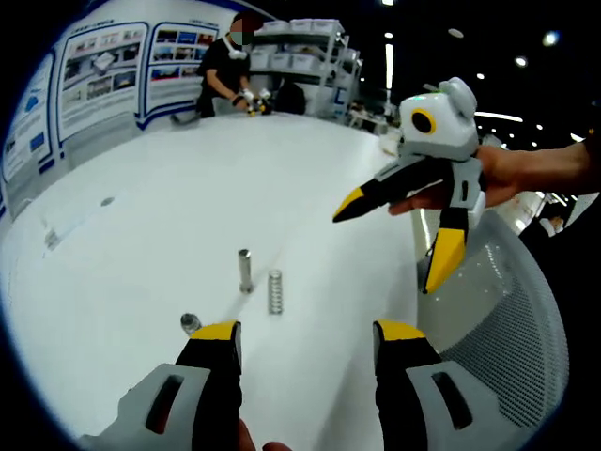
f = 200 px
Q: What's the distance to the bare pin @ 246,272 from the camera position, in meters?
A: Maybe 0.188 meters.
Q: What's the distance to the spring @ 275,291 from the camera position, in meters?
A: Maybe 0.211 meters.
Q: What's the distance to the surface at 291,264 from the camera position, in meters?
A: Maybe 0.254 meters.
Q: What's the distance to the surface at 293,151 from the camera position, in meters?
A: Maybe 0.630 meters.
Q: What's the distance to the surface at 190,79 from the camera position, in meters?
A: Maybe 1.541 meters.
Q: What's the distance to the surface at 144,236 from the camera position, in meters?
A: Maybe 0.233 meters.
